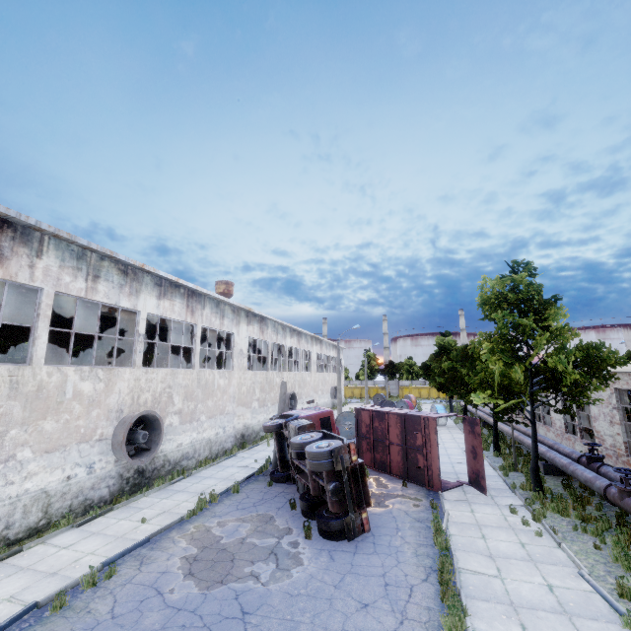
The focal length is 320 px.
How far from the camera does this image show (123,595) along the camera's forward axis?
732 centimetres

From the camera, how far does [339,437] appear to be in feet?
36.3

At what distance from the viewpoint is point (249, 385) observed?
78.6 ft

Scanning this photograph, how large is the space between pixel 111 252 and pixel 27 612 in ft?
36.4

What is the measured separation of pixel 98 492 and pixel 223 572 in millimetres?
7246

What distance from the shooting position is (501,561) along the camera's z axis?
8531 millimetres

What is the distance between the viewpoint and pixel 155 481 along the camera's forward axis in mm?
14422

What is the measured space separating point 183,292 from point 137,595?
1325 cm

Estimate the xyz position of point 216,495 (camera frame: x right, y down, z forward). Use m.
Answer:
(-4.00, 7.26, 12.73)

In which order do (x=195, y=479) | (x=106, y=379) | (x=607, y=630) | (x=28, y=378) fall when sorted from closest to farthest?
(x=607, y=630)
(x=28, y=378)
(x=106, y=379)
(x=195, y=479)

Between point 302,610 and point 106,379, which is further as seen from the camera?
point 106,379

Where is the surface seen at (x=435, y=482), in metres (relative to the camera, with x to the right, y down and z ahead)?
(5.16, 7.20, 13.59)

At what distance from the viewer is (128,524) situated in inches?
430

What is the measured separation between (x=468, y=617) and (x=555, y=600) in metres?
2.35

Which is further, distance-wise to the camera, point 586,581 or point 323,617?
point 586,581

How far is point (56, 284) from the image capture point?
1123 centimetres

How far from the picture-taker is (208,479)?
15562mm

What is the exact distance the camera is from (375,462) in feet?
54.8

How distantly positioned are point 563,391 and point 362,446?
9826 millimetres

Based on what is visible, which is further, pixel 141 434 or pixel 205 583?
pixel 141 434

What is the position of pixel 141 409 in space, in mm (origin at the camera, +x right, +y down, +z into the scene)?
(-7924, 4288, 14367)

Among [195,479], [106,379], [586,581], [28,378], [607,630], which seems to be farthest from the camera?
[195,479]

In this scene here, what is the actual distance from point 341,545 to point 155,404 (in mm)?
10557
